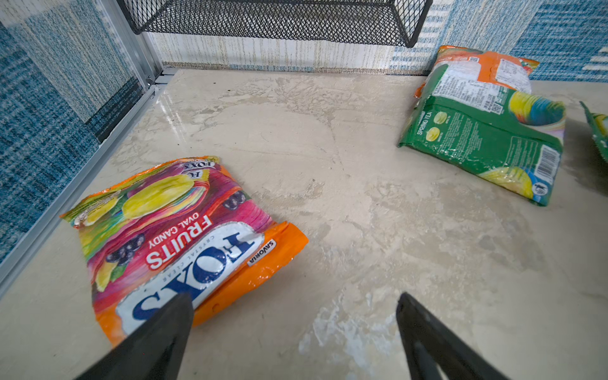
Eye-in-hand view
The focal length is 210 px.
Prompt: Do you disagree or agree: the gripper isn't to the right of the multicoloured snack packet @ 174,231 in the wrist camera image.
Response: disagree

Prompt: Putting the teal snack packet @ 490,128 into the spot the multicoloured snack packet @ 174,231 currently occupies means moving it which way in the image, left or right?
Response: left

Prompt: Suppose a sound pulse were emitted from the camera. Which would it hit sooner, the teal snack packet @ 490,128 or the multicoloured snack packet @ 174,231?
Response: the multicoloured snack packet

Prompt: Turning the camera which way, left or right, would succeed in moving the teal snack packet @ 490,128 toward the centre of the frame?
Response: right

